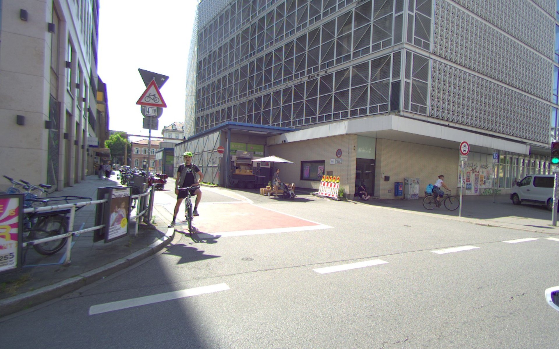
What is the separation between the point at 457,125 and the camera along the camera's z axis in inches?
856

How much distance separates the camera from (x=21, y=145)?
946 cm

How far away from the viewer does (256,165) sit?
2341cm

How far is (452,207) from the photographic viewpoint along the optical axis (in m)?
14.5

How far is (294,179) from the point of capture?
75.0ft

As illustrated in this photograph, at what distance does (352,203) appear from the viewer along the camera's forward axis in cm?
1509

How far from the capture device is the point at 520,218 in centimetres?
1172

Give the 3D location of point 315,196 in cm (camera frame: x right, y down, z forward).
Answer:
(211, 118, 1810)

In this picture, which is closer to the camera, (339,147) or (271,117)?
(339,147)

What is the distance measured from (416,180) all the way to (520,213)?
734cm

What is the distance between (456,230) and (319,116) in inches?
677

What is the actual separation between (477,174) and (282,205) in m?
21.2

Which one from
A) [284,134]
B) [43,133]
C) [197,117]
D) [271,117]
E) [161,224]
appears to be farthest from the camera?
[197,117]

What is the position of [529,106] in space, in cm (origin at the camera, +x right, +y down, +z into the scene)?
(2406, -650, 2779)

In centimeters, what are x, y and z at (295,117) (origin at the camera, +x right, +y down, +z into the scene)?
(131, -526, 2626)

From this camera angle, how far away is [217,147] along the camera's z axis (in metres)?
23.9

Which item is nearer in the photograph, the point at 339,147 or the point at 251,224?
the point at 251,224

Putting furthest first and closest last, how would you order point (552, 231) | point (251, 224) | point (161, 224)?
1. point (552, 231)
2. point (251, 224)
3. point (161, 224)

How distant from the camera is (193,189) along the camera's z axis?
7.60 metres

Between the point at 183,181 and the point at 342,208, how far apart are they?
7.70 meters

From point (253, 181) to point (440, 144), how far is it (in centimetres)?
1498

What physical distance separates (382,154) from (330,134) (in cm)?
370

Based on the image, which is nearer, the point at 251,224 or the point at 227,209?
the point at 251,224
